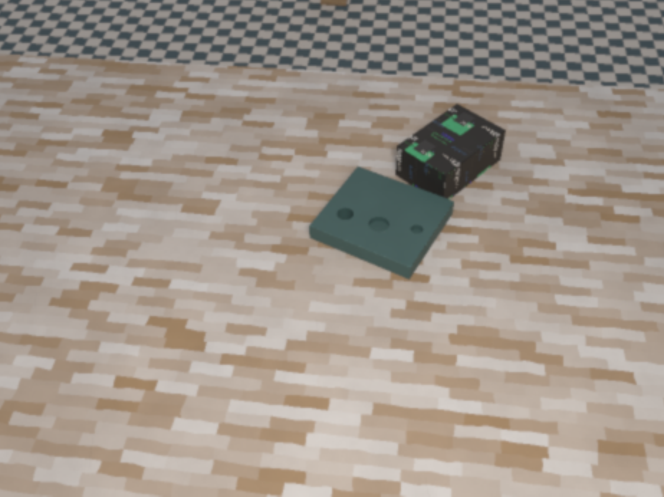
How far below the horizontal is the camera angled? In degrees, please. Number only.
48
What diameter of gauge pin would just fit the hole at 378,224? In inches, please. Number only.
0.8
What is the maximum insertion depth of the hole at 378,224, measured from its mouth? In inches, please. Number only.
0.2
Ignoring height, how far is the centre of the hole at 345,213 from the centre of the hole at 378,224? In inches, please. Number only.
1.4
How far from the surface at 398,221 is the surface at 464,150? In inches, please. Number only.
4.1
